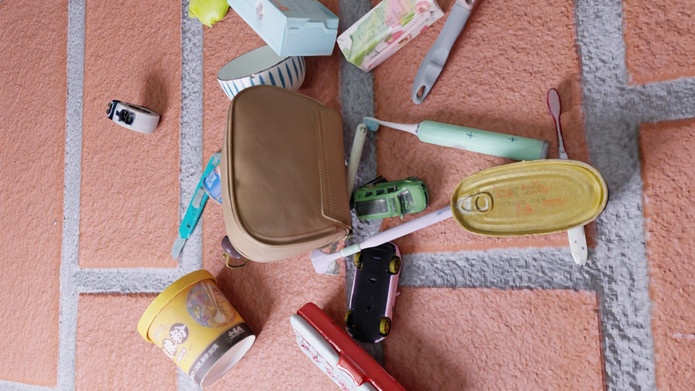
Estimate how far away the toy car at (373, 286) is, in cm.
59.4
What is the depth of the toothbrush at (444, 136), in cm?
57.5
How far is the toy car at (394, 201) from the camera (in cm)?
58.8
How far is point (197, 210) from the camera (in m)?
0.744
